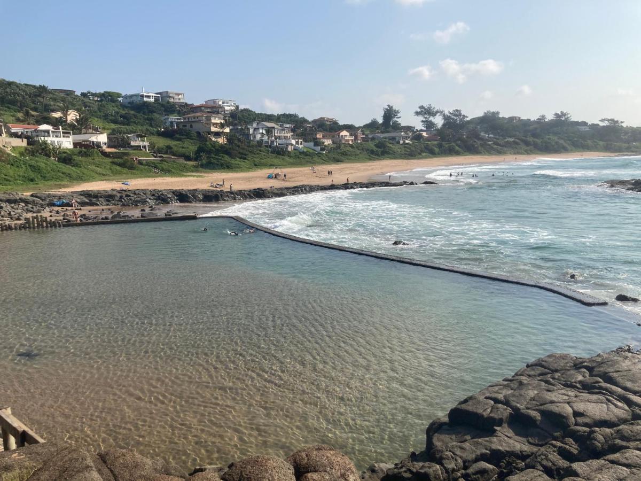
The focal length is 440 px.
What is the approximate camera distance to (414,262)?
20.7m

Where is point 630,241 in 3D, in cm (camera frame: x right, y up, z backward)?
(1755, -8, -2478)

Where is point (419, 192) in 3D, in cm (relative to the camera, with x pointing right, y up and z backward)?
(1237, 597, -5456)

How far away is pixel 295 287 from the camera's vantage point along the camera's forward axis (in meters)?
17.7

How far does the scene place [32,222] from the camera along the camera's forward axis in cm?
3103

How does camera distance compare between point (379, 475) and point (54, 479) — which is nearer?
point (54, 479)

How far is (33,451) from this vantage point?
5.85m

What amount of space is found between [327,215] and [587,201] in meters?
27.1

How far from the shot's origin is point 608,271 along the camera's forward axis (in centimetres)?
1911

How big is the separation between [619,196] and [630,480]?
50.1 metres

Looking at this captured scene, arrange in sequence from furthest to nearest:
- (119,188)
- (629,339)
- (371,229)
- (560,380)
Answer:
(119,188) → (371,229) → (629,339) → (560,380)

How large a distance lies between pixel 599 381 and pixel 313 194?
45699 millimetres

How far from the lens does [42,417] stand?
9.13 meters

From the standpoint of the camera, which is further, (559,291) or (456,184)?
(456,184)

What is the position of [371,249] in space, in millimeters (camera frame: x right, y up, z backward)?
(2855, -493, -24469)

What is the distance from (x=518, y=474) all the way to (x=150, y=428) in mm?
6796

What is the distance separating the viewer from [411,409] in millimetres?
9398

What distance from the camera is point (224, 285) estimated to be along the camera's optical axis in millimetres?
18203

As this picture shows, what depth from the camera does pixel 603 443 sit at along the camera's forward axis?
274 inches

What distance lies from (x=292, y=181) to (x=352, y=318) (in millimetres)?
50532

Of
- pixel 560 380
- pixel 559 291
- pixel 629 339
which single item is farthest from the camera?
pixel 559 291

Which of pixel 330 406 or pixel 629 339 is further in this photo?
pixel 629 339

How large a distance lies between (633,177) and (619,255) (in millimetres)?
57943
